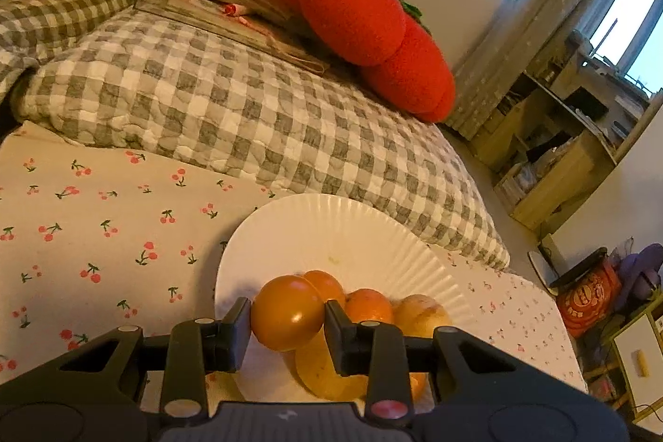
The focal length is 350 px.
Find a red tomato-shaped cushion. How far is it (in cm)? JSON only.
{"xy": [348, 6], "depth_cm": 32.0}
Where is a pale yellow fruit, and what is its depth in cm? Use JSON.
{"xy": [314, 364], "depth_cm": 17.2}
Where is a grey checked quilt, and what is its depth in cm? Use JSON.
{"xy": [152, 83], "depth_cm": 24.9}
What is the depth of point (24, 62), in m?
0.19
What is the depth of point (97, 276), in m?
0.19
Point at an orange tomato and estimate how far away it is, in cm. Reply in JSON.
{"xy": [288, 308], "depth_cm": 13.9}
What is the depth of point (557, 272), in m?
1.48
